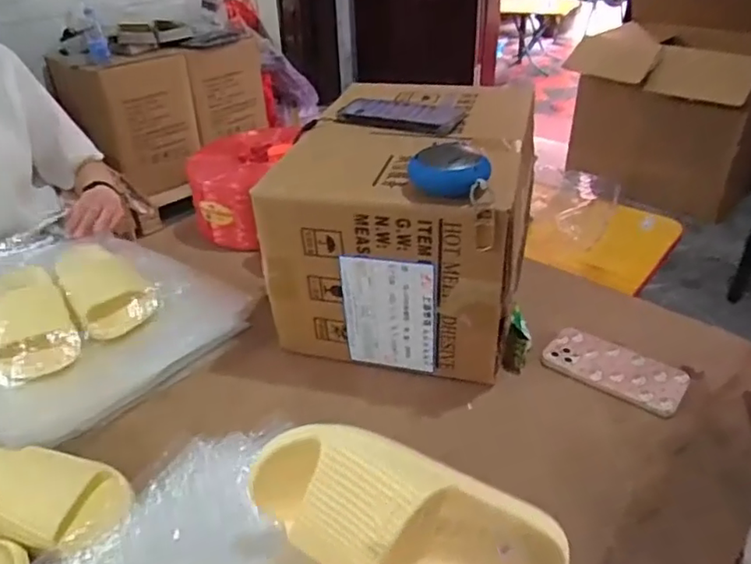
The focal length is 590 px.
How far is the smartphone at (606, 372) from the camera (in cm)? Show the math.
Opposite edges: (551, 341), (682, 398)
True size parallel to the image plane: about 17.8 cm
Size in the image = sqrt((682 - 551)^2 + (398 - 341)^2) = 143 px
Distance = focal length * true size / size in the image = 590 * 17.8 / 143 = 73.4 cm
